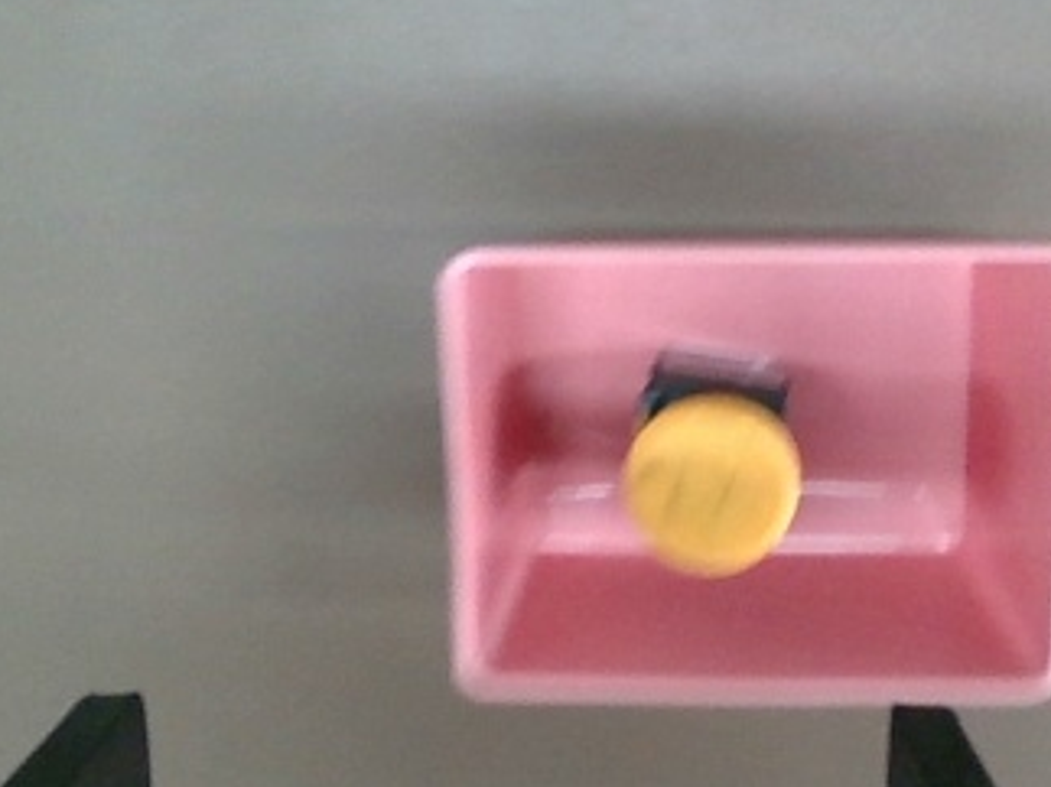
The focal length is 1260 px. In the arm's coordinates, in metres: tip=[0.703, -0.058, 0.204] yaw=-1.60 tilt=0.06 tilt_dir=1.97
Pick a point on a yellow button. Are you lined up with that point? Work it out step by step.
Yellow button: at (714, 486)
Spot straight below the gripper: (606, 388)
Error right in the picture ≈ 0.028 m
Error up in the picture ≈ -0.002 m
Picture right, in the arm's axes = (cos(yaw), sin(yaw)) = (cos(-1.60), sin(-1.60)) = (-0.029, -1.000)
Picture up, in the arm's axes = (-sin(yaw), cos(yaw)) = (1.000, -0.029)
Move = error right × picture right + error up × picture up = 0.028 × (-0.029, -1.000) + (-0.002) × (1.000, -0.029) = (-0.003, -0.028) m
Target = tip + move = (0.703, -0.058) + (-0.003, -0.028) = (0.700, -0.086) m
Distance to move = √((-0.003)² + (-0.028)²) = 0.028 m
Lined up (within 0.02 m)? 0.028 ≥ 0.02, so no
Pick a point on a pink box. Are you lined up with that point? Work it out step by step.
Pink box: at (1029, 437)
Spot straight below the gripper: (606, 388)
Error right in the picture ≈ 0.107 m
Error up in the picture ≈ -0.002 m
Picture right, in the arm's axes = (cos(yaw), sin(yaw)) = (cos(-1.60), sin(-1.60)) = (-0.029, -1.000)
Picture up, in the arm's axes = (-sin(yaw), cos(yaw)) = (1.000, -0.029)
Move = error right × picture right + error up × picture up = 0.107 × (-0.029, -1.000) + (-0.002) × (1.000, -0.029) = (-0.005, -0.107) m
Target = tip + move = (0.703, -0.058) + (-0.005, -0.107) = (0.698, -0.165) m
Distance to move = √((-0.005)² + (-0.107)²) = 0.107 m
Lined up (within 0.02 m)? 0.107 ≥ 0.02, so no
